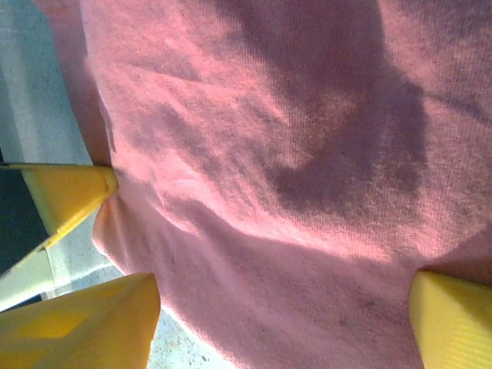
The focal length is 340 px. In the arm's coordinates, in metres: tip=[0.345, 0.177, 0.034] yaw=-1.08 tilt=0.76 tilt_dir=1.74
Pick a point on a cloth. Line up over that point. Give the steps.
Cloth: pixel (332, 120)
Going straight down, the gripper lands at: (333, 257)
Error right in the image ≈ 0.000 m
Error up in the image ≈ 0.044 m
Image right, in the arm's axes = (cos(yaw), sin(yaw)) = (cos(-1.08), sin(-1.08)) = (0.471, -0.882)
Image up, in the arm's axes = (-sin(yaw), cos(yaw)) = (0.882, 0.471)
Move = error right × image right + error up × image up = 0.000 × (0.471, -0.882) + 0.044 × (0.882, 0.471) = (0.039, 0.021) m
New position = tip + move = (0.345, 0.177) + (0.039, 0.021) = (0.384, 0.198) m
Length of the move = √(0.039² + 0.021²) = 0.044 m
Lined up to begin with (within 0.02 m)? 0.044 ≥ 0.02, so no
